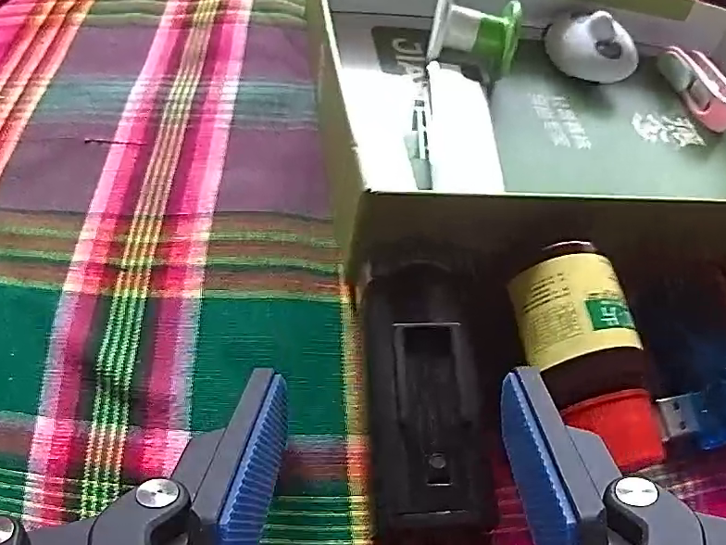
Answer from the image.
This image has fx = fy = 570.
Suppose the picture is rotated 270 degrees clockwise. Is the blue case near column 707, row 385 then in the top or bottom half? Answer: Top.
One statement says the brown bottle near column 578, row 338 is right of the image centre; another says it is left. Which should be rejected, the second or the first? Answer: The second.
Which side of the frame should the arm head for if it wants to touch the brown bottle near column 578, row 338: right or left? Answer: Right.
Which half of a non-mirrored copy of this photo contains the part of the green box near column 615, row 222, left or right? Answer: Right.
